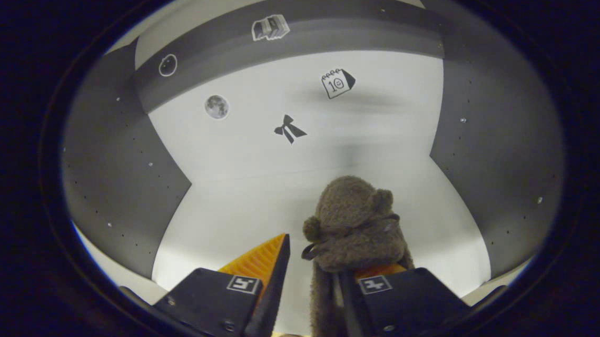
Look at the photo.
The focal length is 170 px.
In this picture, how far from the camera is the spot at (235, 79)?
Answer: approximately 18.1cm
What's nearer the camera in this picture, the fuzzy brown slipper near (350, 221) or the shoe cabinet near (289, 186)?
Answer: the fuzzy brown slipper
How far from the camera would you say the cabinet shelf near (226, 213) is?
Answer: approximately 24.6cm
Ranking the spot at (297, 214) and the spot at (261, 171) by distance from the camera, which comes out farther?
Answer: the spot at (261, 171)
